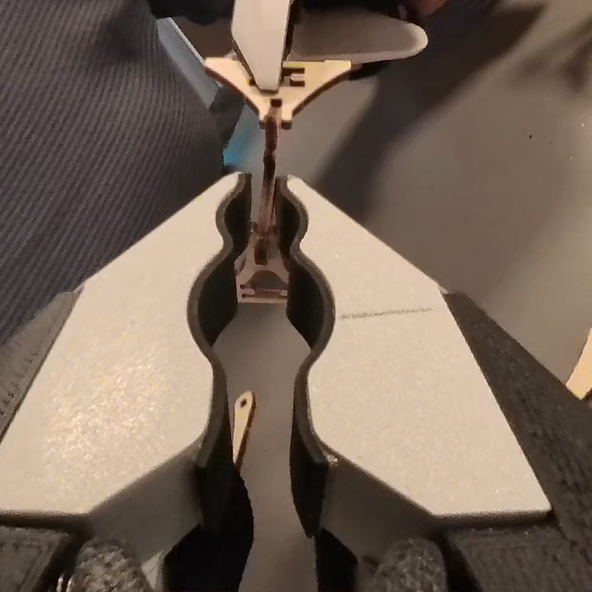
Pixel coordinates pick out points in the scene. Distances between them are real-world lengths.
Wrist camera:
The distance of pixel (x=62, y=467) from pixel (x=22, y=413) is about 11 mm.
The distance of pixel (x=511, y=182) from pixel (x=48, y=470) is about 167 mm.
The distance of pixel (x=529, y=576) from pixel (x=197, y=160) is about 303 mm.
Of pixel (x=529, y=576) and pixel (x=511, y=182), the one with the larger depth is pixel (x=511, y=182).
Pixel (x=22, y=413) has a depth from the camera of 76 mm.
From the viewpoint of this photo, pixel (x=48, y=470) is 70 mm away.
Relative to the camera, pixel (x=62, y=467) sits at a depth of 70 mm.
The estimated depth of pixel (x=197, y=160) from the camera is 335 mm.
